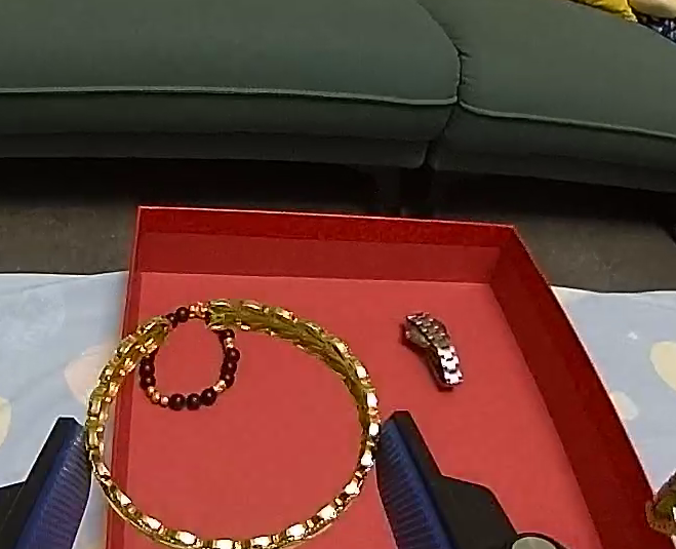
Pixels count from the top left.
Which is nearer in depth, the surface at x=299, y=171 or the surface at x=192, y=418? surface at x=192, y=418
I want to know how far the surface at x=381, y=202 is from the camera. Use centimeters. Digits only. 111.7
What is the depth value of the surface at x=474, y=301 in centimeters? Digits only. 41.5
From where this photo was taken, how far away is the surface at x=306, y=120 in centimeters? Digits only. 85.2
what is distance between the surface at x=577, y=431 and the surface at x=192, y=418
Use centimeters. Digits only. 20.5
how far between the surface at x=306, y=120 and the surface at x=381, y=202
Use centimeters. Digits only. 30.1
